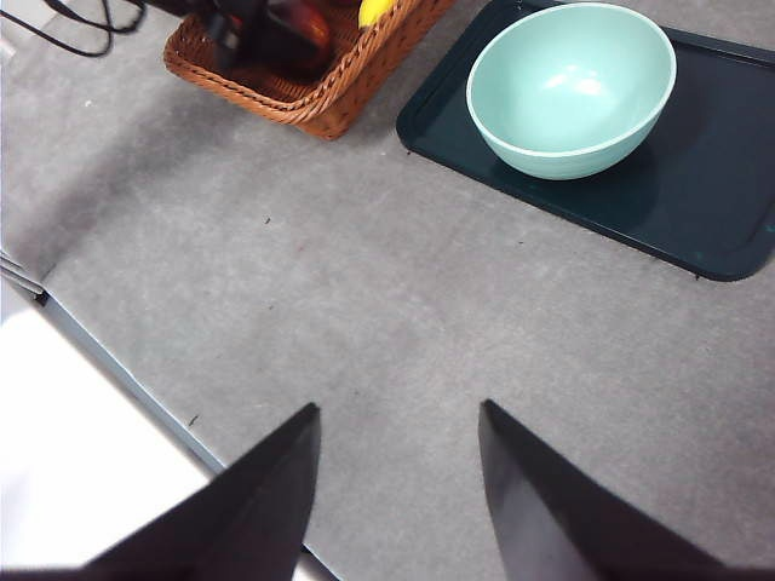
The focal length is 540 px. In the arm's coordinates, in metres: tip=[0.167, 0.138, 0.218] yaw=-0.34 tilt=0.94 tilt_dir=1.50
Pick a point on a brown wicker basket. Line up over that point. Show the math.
Brown wicker basket: at (323, 108)
Where the gripper would land: (521, 525)
Gap right in the picture ~ -0.101 m
Gap up in the picture ~ 0.268 m
Picture right, in the arm's axes = (cos(yaw), sin(yaw)) = (cos(-0.34), sin(-0.34)) = (0.943, -0.333)
Picture up, in the arm's axes = (-sin(yaw), cos(yaw)) = (0.333, 0.943)
Move = gap right * picture right + gap up * picture up = -0.101 * (0.943, -0.333) + 0.268 * (0.333, 0.943) = (-0.006, 0.286) m
Target = tip + move = (0.167, 0.138) + (-0.006, 0.286) = (0.161, 0.424) m
Distance to move = sqrt((-0.006)**2 + 0.286**2) = 0.286 m
Lined up before the move (within 0.02 m)? 0.286 >= 0.02, so no
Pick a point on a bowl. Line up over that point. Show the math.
Bowl: at (569, 87)
Where the gripper would land: (521, 525)
Gap right in the picture ~ 0.065 m
Gap up in the picture ~ 0.281 m
Picture right, in the arm's axes = (cos(yaw), sin(yaw)) = (cos(-0.34), sin(-0.34)) = (0.943, -0.333)
Picture up, in the arm's axes = (-sin(yaw), cos(yaw)) = (0.333, 0.943)
Move = gap right * picture right + gap up * picture up = 0.065 * (0.943, -0.333) + 0.281 * (0.333, 0.943) = (0.155, 0.243) m
Target = tip + move = (0.167, 0.138) + (0.155, 0.243) = (0.322, 0.381) m
Distance to move = sqrt(0.155**2 + 0.243**2) = 0.288 m
Lined up before the move (within 0.02 m)? 0.288 >= 0.02, so no
